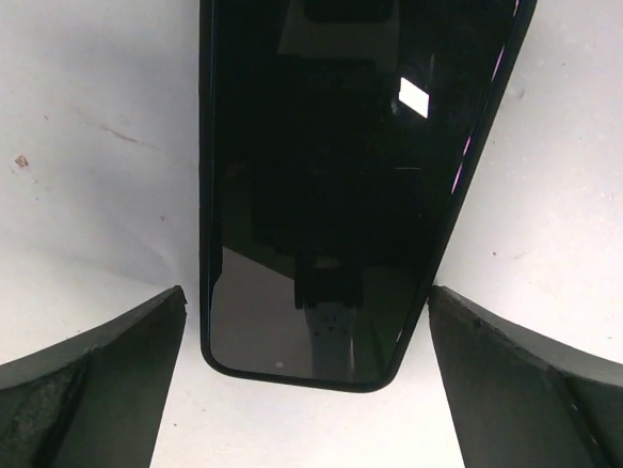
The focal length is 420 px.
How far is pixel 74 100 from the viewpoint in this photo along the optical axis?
0.120 meters

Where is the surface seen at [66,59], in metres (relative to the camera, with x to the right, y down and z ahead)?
(-0.067, -0.048, 0.114)

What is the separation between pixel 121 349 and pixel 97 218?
0.060 meters

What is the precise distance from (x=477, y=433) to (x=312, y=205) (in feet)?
0.247

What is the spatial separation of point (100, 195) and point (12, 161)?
2.8 cm

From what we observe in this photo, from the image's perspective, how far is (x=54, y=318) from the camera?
0.165 m

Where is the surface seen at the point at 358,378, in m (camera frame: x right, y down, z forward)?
(0.018, 0.056, 0.160)

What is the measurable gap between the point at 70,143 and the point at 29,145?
0.043 feet

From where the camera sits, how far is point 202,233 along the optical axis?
0.132m

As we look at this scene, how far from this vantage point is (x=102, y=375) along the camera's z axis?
89 mm

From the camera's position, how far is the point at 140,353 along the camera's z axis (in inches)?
4.25

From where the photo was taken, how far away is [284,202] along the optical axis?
0.402ft

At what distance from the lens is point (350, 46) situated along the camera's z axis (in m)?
0.100

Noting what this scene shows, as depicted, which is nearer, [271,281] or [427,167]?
[427,167]

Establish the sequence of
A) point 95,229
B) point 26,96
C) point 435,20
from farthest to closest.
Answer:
point 95,229 > point 26,96 > point 435,20

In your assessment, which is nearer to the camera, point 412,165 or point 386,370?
point 412,165

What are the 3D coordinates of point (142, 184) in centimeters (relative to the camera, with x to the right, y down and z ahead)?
(-5.4, -1.6, 13.3)

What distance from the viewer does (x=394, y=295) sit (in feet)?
0.452

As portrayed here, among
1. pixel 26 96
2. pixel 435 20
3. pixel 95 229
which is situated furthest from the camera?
pixel 95 229

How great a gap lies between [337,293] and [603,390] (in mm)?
86

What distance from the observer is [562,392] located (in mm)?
70

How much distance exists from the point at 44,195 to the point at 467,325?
0.452ft

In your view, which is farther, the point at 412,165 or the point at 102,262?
the point at 102,262
